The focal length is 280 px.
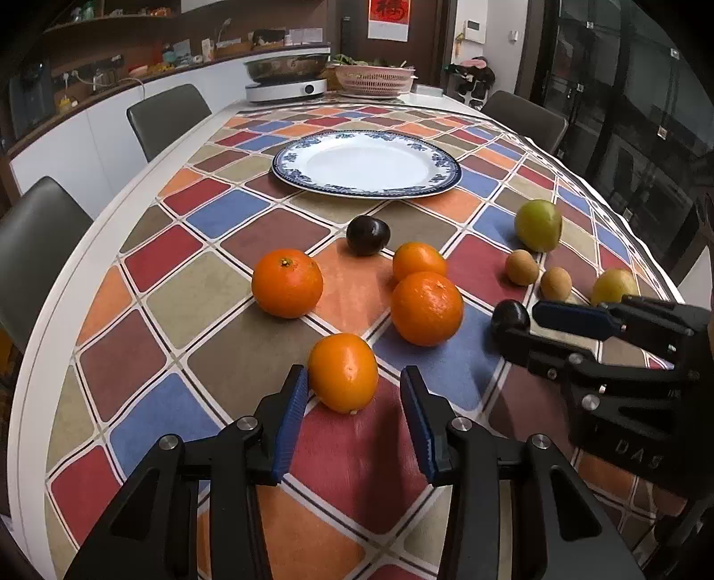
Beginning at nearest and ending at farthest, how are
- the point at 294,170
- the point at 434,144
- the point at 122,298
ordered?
the point at 122,298
the point at 294,170
the point at 434,144

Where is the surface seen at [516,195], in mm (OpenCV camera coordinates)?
(201, -134, 279)

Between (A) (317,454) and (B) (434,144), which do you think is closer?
(A) (317,454)

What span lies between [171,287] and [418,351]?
177mm

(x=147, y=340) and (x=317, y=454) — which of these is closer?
(x=317, y=454)

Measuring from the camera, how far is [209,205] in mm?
241

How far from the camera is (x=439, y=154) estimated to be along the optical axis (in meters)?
0.305

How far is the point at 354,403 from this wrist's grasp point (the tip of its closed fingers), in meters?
0.022

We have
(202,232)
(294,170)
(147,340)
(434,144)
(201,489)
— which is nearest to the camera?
(201,489)

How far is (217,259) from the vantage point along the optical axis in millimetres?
190

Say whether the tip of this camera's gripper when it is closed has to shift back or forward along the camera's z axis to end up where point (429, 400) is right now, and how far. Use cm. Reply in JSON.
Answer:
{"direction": "back", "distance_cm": 4.1}

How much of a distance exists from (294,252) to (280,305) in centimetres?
3.0

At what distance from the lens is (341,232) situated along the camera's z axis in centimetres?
21.0

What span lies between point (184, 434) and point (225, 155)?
379 mm

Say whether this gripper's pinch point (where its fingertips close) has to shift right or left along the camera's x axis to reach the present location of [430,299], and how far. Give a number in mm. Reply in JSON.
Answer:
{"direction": "right", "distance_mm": 37}

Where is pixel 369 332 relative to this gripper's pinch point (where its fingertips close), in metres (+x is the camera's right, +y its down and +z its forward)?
(0.009, -0.018, 0.024)

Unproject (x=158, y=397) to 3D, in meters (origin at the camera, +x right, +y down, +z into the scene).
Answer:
(-0.111, 0.053, 0.120)

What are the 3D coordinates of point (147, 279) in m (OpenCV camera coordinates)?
(-0.168, -0.020, 0.176)

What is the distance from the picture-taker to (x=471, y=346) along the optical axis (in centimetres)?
14.9

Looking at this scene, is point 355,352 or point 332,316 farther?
point 332,316

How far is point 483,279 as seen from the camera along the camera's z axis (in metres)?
0.183

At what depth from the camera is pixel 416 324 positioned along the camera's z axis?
0.424 feet

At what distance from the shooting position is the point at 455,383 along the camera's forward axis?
135mm

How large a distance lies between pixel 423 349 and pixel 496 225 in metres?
0.161

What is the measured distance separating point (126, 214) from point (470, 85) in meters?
2.238

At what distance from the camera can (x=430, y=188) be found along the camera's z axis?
236mm

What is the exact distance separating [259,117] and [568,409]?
68.0 centimetres
